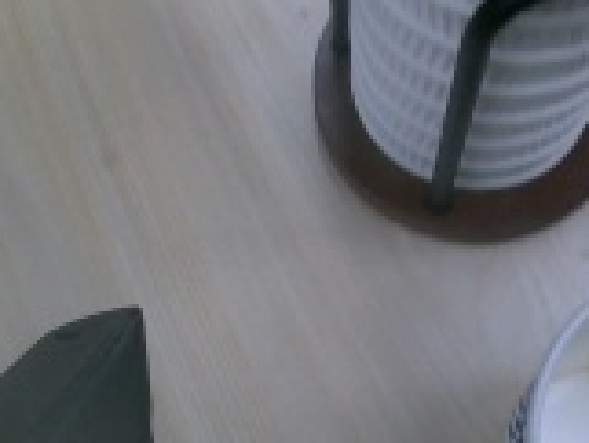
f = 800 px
At what distance from the camera does the spot at (327, 122) appear? A rough figure will do.

Approx. 0.27 m

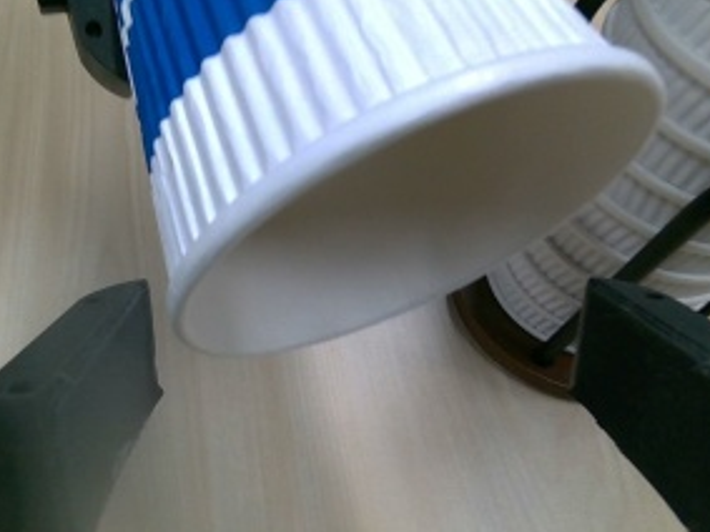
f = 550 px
At what distance from the camera does the spot at (503, 61) appear? A rough figure will do.

Approx. 0.06 m

